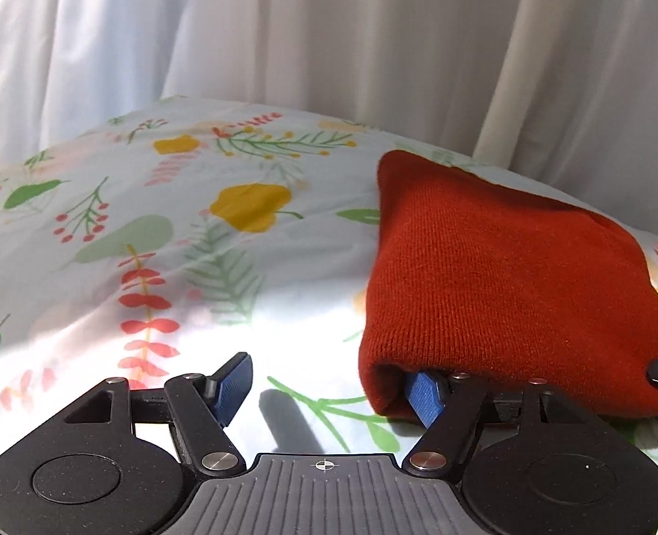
Looking at this photo, what's the depth of the spot at (392,103)? Report lengths in cm. Leave out the unit.
Answer: 46.1
How far is the spot at (525,46) from where the picture was taken? Report lengths in cm. Leave out the unit.
Answer: 31.8
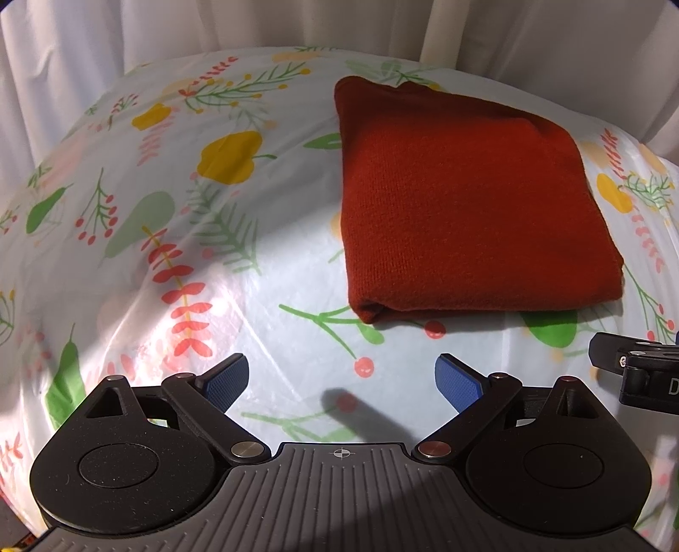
Looking at this photo, what's the depth of the spot at (462,432)? Report lengths in cm. Leave out the unit.
Answer: 6.6
How far is the spot at (261,354) from where the picture was taken? Report lengths in cm. Leave out the unit.
Answer: 19.6
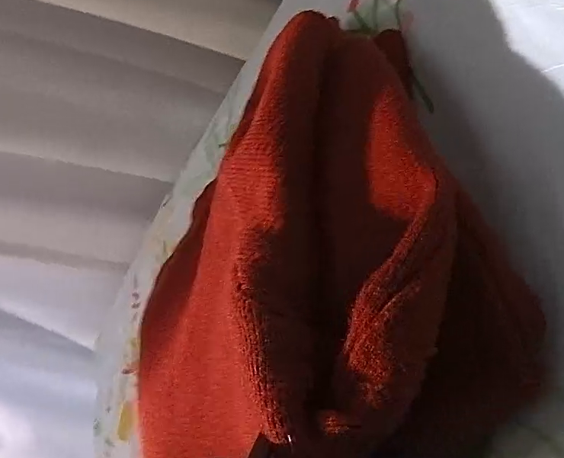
Looking at this photo, what's the depth of the spot at (6,91)? Report lengths in cm. Leave out the unit.
Answer: 47.1
How far is the spot at (99,184) from where the picture was taken? Report lengths in cm. Leave out the unit.
Answer: 60.0
